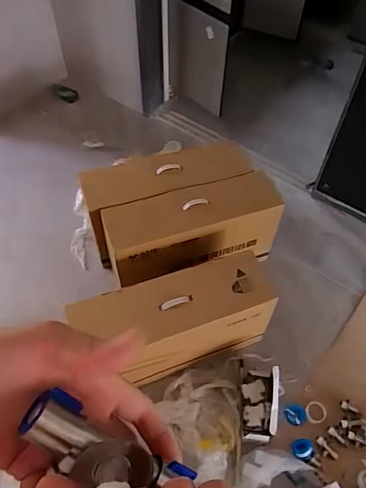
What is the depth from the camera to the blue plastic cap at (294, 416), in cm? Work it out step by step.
Edges: (283, 414), (306, 414)
Physical size across the line of sight ≈ 7.8 cm
Size in pixels = 306 − 283 = 23 px
Focal length ≈ 410 px
Distance from the camera = focal length × physical size ÷ size in pixels = 410 × 7.8 ÷ 23 = 139.0 cm
